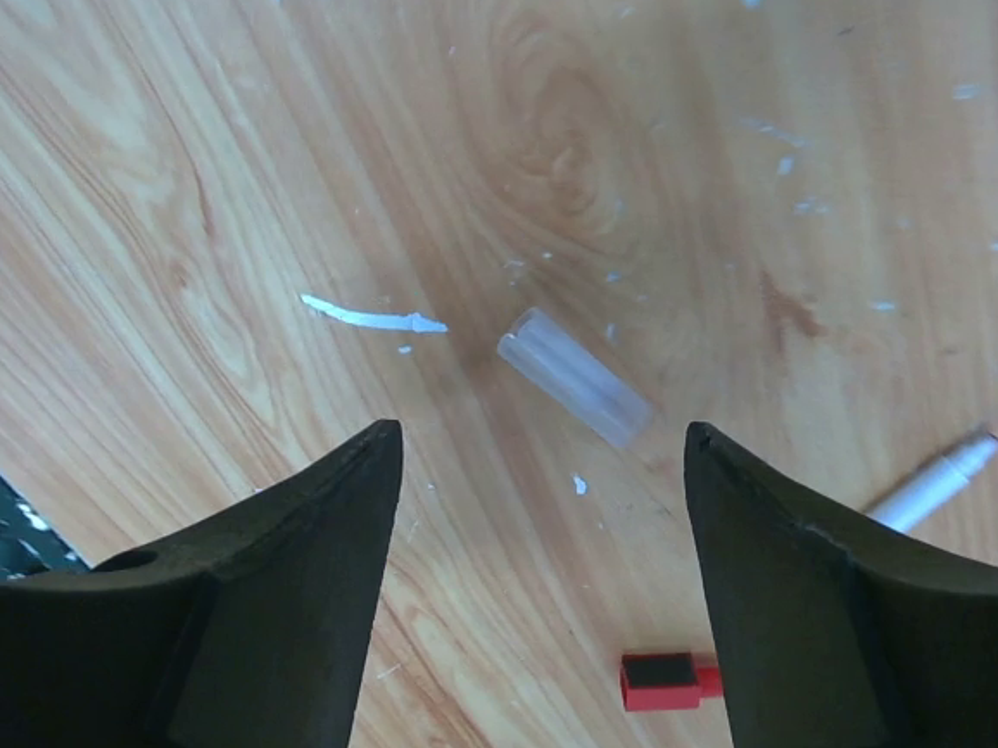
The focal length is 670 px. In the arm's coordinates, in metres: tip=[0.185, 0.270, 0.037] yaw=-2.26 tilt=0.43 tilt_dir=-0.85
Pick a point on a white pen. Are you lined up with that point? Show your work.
White pen: at (945, 475)
Where the gripper would land: (515, 385)
Gap right in the image ~ 0.117 m
Gap up in the image ~ -0.028 m
Image right, in the arm's axes = (cos(yaw), sin(yaw)) = (cos(-2.26), sin(-2.26)) = (-0.636, -0.772)
Image up, in the arm's axes = (-sin(yaw), cos(yaw)) = (0.772, -0.636)
Move = gap right * image right + gap up * image up = 0.117 * (-0.636, -0.772) + (-0.028) * (0.772, -0.636) = (-0.096, -0.073) m
New position = tip + move = (0.185, 0.270) + (-0.096, -0.073) = (0.089, 0.197) m
Distance to move = sqrt((-0.096)**2 + (-0.073)**2) = 0.121 m
Lined up (within 0.02 m)? 0.121 >= 0.02, so no
